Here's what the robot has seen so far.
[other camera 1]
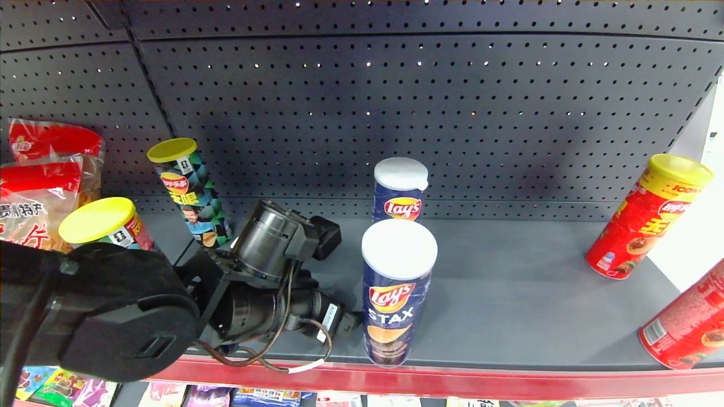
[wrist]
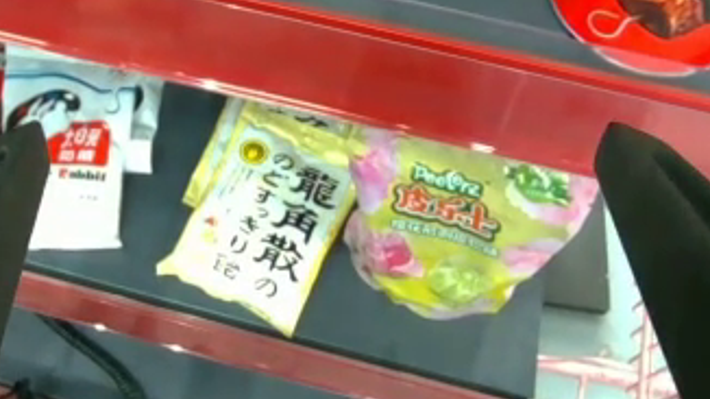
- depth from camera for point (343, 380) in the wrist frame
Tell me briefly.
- Roughly 63.2 cm from the viewpoint.
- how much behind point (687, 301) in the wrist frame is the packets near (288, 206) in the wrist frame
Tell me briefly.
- That's about 53.0 cm.
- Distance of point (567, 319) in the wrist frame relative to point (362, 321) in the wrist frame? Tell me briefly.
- Just about 62.3 cm.
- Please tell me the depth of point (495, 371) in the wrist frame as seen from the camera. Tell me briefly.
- Close to 61.9 cm.
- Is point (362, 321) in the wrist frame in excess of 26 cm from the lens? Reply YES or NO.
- YES
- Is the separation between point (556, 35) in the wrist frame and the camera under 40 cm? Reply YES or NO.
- YES
